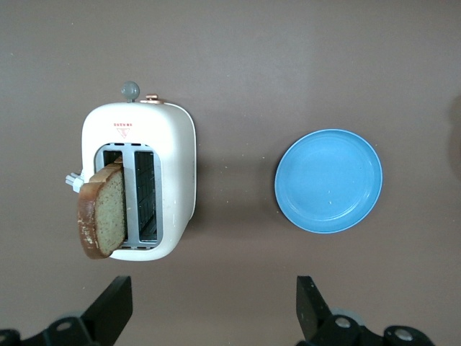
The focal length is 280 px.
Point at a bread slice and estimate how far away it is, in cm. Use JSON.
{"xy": [101, 196], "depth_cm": 32.1}
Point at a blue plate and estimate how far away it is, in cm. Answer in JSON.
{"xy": [328, 176], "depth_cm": 52.8}
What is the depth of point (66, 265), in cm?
58.1
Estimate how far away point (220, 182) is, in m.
0.54
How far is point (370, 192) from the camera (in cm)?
52.4
